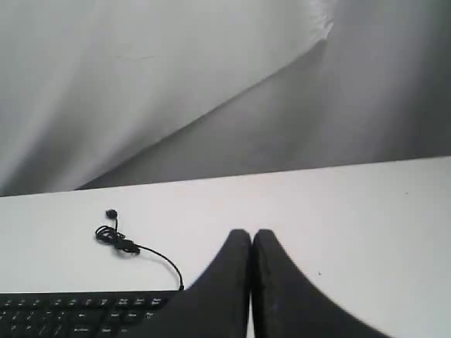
Lining up the fingers on the keyboard seen at (49, 330) means moving them 0.202m left and 0.218m down.
The gripper's remaining advance to be level with the keyboard seen at (49, 330) is 0.213m.
